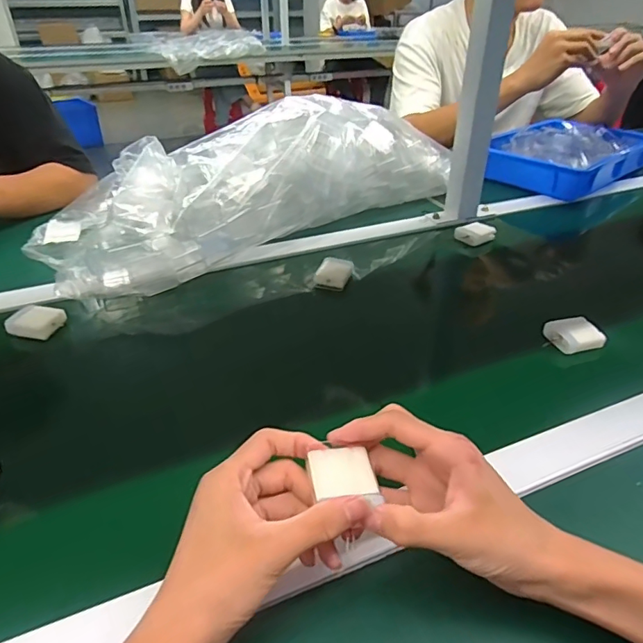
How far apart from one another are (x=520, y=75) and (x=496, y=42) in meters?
0.311

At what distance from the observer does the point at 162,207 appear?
0.643m

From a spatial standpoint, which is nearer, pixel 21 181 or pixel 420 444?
pixel 420 444

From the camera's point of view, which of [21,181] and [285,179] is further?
[21,181]

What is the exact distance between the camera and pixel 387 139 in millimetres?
792

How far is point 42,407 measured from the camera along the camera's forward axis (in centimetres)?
106.4

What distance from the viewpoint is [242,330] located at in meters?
1.164

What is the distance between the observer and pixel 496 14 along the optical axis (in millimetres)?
630

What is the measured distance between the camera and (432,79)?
105.5cm

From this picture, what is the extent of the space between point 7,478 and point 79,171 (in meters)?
0.658

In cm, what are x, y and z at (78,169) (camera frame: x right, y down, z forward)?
(-44.1, -27.7, 87.5)

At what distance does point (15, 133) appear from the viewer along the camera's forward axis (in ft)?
2.635

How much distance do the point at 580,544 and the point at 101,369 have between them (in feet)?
3.399

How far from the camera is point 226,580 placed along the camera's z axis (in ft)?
0.864

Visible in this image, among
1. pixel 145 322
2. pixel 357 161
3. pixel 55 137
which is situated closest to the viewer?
pixel 145 322

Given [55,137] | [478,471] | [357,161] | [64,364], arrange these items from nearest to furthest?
1. [478,471]
2. [357,161]
3. [55,137]
4. [64,364]

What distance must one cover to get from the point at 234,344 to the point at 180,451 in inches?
11.55

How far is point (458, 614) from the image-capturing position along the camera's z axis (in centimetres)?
30.5

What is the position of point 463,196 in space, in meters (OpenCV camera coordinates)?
(0.229, -0.202, 0.783)

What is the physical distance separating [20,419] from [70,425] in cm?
10.0

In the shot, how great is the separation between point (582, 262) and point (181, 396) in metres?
1.040

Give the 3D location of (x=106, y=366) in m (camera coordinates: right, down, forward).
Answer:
(-0.486, 0.102, 1.108)

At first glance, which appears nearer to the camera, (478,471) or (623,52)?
(478,471)
